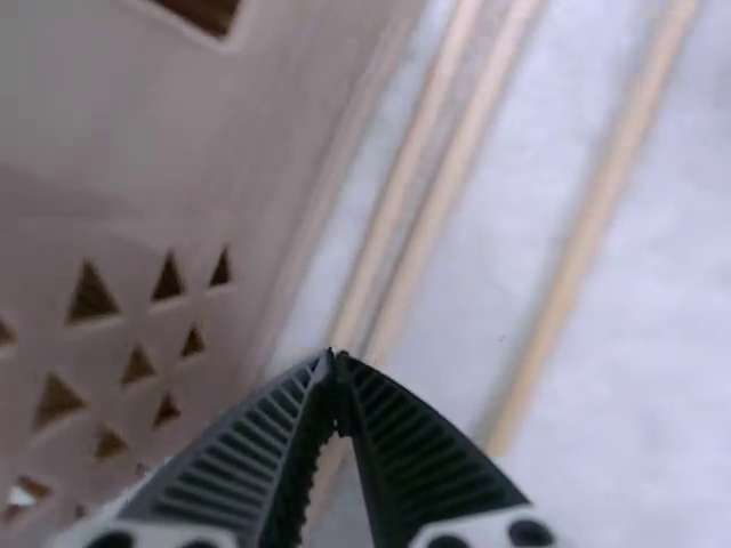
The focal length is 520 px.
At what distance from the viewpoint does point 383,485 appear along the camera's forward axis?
9.0 centimetres

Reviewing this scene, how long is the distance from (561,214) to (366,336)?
2.13 inches

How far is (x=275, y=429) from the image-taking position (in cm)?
9.9

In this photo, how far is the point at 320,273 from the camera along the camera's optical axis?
13.1 cm

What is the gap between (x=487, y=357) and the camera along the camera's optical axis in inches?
4.81

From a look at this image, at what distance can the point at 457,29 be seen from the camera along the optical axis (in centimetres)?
11.6

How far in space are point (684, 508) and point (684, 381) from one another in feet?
0.095

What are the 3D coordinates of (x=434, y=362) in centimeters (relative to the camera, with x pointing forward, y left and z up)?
(12.5, -1.9, -2.3)

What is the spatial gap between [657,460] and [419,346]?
0.057 meters

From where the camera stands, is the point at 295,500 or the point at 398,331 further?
the point at 398,331

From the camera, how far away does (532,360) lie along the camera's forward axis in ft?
0.390

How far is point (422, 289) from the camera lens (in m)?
0.124

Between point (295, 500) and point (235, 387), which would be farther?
point (235, 387)

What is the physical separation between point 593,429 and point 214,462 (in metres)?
0.082

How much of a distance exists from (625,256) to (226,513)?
93mm

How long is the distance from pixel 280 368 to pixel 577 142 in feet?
0.295

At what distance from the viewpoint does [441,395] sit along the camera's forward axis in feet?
0.413

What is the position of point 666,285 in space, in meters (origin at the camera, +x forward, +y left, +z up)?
(0.111, -0.066, -0.004)

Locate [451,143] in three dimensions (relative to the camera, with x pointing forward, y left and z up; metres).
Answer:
(0.119, -0.022, 0.029)

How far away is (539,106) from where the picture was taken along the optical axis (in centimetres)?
11.4
